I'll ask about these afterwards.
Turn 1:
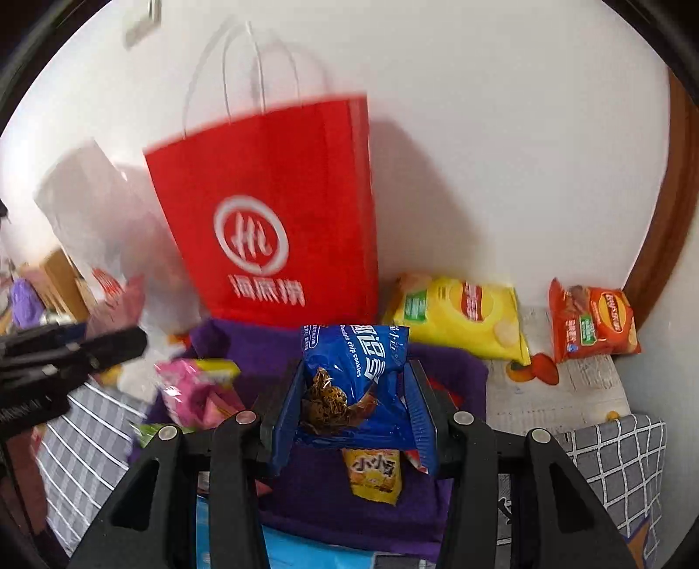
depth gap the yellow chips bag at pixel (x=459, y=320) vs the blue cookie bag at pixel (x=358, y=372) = 187 millimetres
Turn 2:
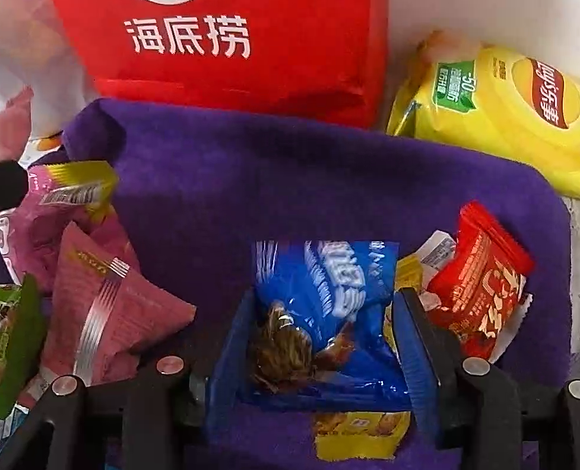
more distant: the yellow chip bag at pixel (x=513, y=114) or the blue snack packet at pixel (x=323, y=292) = The yellow chip bag
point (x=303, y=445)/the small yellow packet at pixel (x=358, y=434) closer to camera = The small yellow packet at pixel (x=358, y=434)
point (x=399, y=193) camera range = 205 millimetres
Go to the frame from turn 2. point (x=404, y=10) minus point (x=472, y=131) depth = 39 millimetres
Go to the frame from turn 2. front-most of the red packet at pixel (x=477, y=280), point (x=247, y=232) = The red packet at pixel (x=477, y=280)
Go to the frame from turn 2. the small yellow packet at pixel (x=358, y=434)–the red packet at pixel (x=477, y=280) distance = 76 millimetres
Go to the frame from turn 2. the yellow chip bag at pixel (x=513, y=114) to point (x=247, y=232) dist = 181 millimetres
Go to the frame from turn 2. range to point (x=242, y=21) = 167 millimetres
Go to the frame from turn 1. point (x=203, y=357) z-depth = 294 millimetres
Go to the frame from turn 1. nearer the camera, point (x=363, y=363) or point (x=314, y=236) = Point (x=363, y=363)
